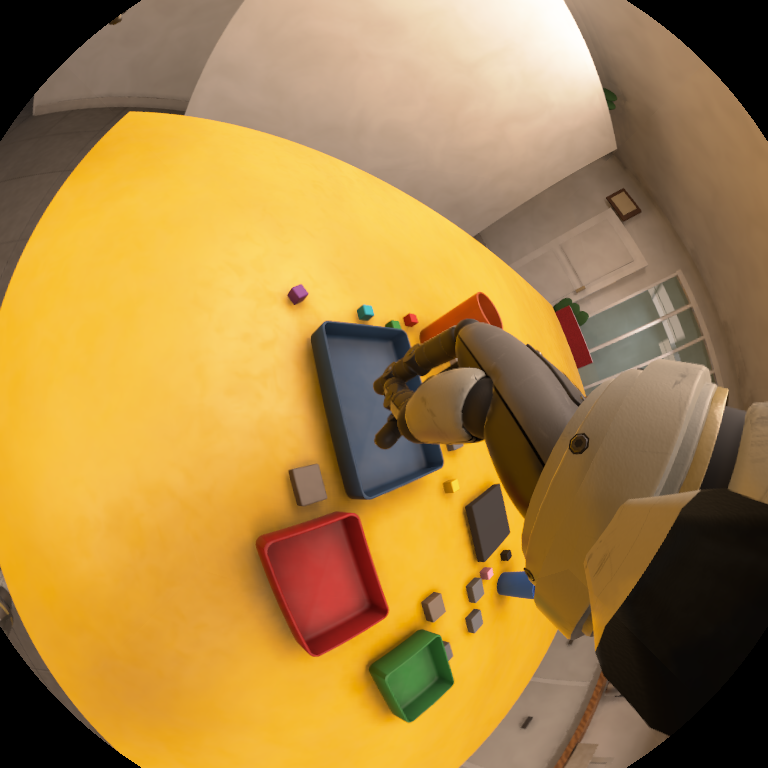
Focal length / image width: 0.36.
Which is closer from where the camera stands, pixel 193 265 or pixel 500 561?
pixel 193 265

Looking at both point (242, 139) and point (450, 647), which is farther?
point (242, 139)

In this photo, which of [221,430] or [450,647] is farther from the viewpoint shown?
[450,647]

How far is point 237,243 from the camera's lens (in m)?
0.29

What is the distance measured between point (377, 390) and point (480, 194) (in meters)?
2.90

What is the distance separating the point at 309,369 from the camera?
31.1 cm

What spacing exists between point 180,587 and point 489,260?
1.31m

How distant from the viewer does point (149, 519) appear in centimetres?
15.0

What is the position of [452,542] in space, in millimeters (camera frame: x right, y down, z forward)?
(106, 244, 364)

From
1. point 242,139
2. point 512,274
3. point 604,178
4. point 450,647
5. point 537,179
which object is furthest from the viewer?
point 604,178

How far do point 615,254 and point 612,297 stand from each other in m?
0.59

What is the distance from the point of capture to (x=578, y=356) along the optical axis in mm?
2505

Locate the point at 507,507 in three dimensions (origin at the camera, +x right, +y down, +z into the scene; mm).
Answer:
(261, 261, 497)

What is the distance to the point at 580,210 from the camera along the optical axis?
2.73 m

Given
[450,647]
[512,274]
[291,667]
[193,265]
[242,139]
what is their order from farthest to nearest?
[512,274], [242,139], [450,647], [193,265], [291,667]

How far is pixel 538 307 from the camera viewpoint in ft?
4.82

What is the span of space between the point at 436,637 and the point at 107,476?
40.8cm

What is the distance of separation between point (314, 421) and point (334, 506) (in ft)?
0.32

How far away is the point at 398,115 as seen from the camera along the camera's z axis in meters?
1.24

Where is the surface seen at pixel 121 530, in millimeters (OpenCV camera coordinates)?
(-218, 122, 128)

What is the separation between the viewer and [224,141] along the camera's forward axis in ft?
1.04

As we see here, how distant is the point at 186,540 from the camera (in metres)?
0.17

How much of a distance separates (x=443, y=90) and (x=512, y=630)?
2.61m
